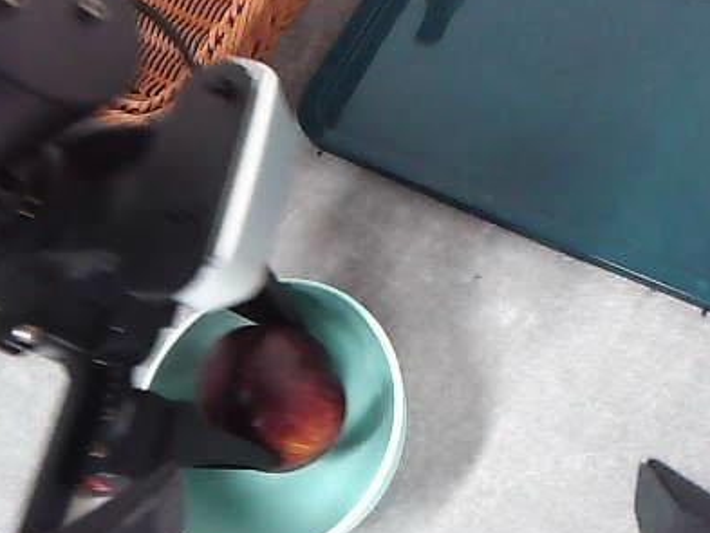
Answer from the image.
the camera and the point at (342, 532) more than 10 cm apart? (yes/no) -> Yes.
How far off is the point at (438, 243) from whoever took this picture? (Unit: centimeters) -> ~40.3 cm.
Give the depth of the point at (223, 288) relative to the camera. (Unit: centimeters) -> ~22.8 cm.
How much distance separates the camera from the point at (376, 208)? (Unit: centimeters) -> ~42.2 cm.
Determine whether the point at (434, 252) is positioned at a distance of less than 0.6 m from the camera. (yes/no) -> Yes.
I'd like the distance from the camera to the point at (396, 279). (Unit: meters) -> ~0.403 m.
